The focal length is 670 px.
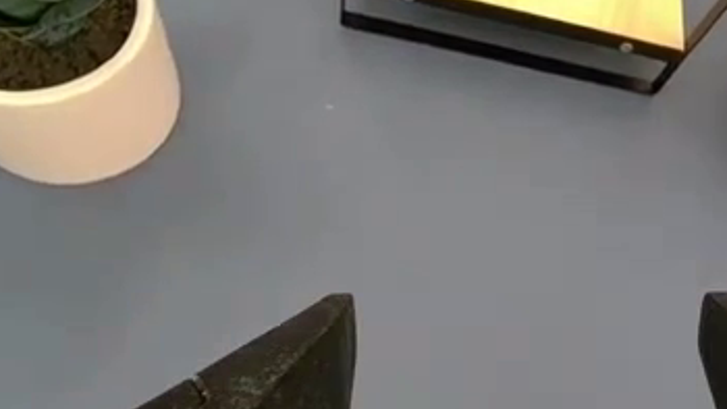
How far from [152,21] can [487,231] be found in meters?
0.18

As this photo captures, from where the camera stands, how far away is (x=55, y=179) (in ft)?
1.10

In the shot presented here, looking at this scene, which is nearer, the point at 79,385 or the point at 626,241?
the point at 79,385

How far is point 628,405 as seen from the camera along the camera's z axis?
319mm

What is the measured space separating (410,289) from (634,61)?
0.654 ft

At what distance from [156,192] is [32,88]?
0.07 m

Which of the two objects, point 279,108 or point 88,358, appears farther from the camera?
point 279,108

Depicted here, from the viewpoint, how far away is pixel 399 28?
1.268 feet

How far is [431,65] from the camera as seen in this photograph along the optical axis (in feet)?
1.27

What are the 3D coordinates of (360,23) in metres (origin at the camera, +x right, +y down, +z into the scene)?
(0.000, -0.103, 0.388)

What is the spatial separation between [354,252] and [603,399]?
0.14 metres

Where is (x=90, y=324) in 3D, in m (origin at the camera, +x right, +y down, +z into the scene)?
(-0.117, 0.053, 0.314)

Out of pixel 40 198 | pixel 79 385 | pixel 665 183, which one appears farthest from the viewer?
pixel 665 183

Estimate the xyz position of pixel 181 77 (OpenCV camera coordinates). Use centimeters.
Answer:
(-9.2, -6.6, 36.8)

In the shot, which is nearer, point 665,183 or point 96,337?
point 96,337

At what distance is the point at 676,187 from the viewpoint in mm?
372

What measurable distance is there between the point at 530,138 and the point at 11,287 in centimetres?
26.4

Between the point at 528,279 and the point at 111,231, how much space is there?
20.2 centimetres

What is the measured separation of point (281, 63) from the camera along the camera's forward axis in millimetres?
378

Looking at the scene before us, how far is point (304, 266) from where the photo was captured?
33.3cm

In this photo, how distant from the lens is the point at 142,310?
318 mm

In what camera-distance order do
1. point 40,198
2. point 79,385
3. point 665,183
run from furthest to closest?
1. point 665,183
2. point 40,198
3. point 79,385

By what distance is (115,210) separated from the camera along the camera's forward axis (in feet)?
1.10
